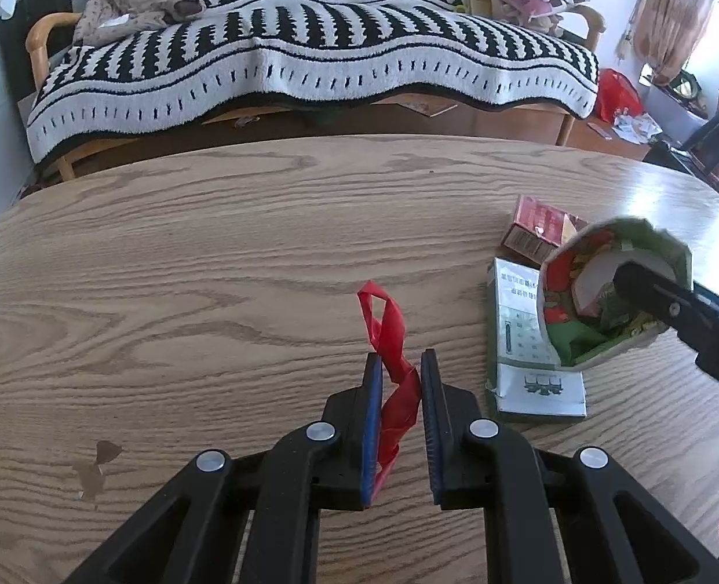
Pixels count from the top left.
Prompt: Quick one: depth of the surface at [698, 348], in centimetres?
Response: 9.6 cm

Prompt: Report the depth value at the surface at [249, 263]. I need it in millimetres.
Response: 230 mm

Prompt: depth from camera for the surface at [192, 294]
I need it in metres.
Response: 0.212 m

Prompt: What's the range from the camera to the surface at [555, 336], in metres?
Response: 0.164 m

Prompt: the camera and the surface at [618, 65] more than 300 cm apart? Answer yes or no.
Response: No

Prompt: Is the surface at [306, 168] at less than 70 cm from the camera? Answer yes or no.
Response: Yes

